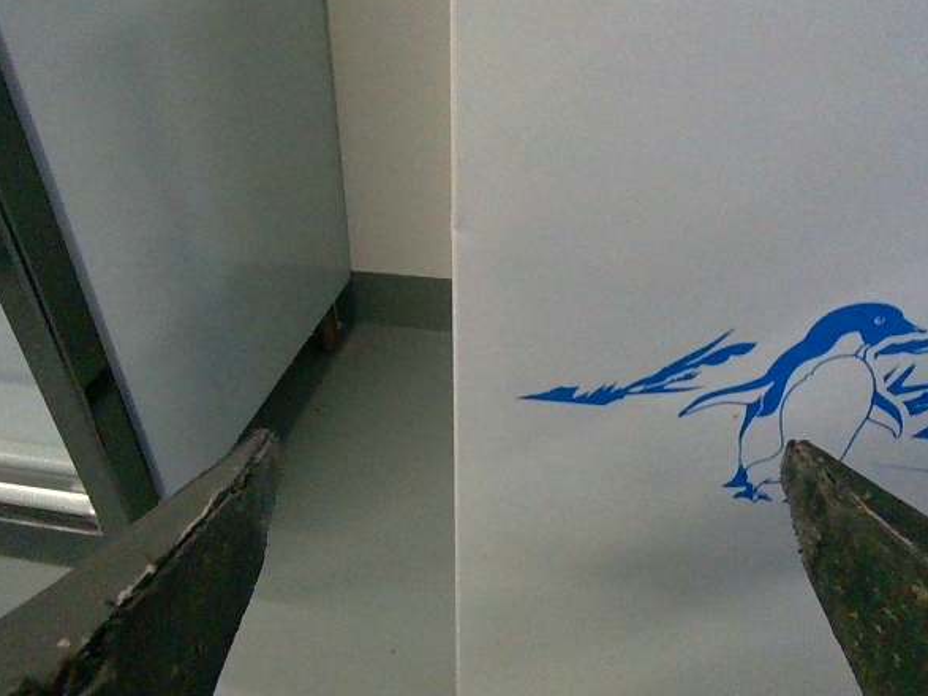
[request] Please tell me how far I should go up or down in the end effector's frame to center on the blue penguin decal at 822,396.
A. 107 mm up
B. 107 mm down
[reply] B
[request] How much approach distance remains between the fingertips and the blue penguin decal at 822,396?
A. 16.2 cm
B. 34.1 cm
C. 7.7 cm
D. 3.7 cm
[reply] A
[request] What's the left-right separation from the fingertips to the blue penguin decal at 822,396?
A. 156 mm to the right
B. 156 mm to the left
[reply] A
